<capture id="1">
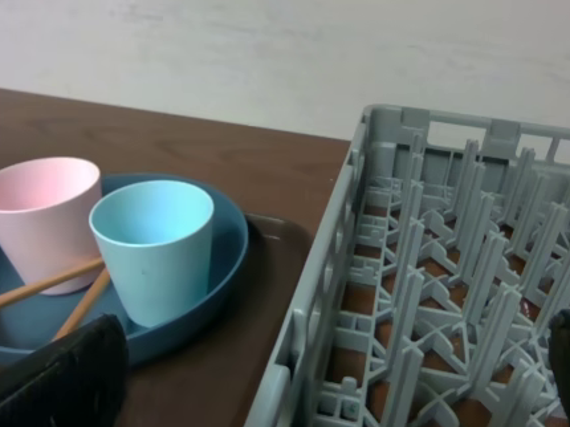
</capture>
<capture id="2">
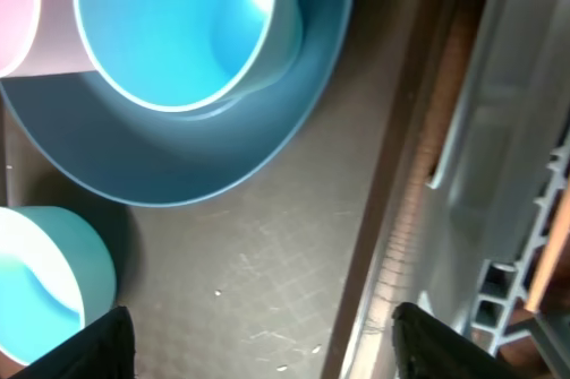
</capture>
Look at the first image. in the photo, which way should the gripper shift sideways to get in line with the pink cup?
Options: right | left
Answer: left
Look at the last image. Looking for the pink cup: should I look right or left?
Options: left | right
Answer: left
